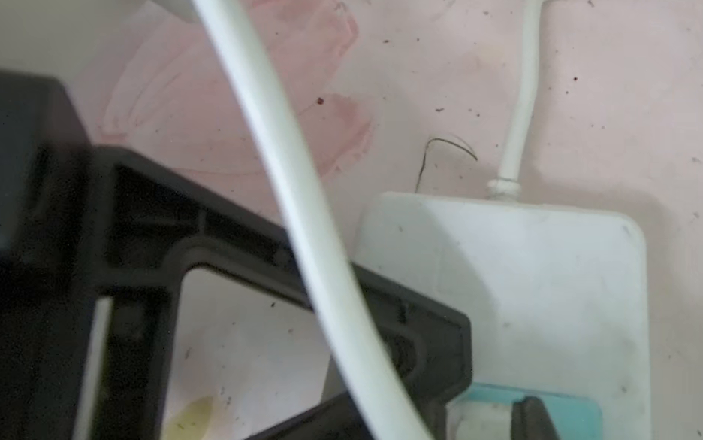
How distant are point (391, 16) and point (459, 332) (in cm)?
13.1

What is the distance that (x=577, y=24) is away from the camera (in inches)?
6.88

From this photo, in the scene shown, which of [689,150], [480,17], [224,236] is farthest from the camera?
[480,17]

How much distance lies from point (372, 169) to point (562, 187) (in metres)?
0.07

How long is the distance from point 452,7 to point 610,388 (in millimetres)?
143

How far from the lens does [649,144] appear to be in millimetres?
152

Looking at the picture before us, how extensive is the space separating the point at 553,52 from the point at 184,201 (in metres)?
0.14

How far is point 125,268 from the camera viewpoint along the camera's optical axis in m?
0.09

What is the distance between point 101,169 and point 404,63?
12.6cm

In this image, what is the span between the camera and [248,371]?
17.1cm

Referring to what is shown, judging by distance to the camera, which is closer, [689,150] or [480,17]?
[689,150]

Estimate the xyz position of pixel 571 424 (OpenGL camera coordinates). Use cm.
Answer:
(5.1, -4.4, -11.5)

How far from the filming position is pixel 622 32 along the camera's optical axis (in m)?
0.17

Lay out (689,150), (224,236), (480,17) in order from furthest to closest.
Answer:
(480,17)
(689,150)
(224,236)

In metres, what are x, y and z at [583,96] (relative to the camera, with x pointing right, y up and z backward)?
(0.083, 0.041, -0.164)

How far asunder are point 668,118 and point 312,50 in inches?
5.44

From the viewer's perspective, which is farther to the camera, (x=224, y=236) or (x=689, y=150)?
(x=689, y=150)

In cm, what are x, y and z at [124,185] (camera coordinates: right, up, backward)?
(-3.6, 0.6, -9.5)

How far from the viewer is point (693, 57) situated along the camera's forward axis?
0.16 meters

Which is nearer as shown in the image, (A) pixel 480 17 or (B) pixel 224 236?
(B) pixel 224 236

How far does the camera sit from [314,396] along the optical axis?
0.16 meters

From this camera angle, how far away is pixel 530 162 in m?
0.16

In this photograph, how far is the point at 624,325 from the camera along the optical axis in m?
0.12
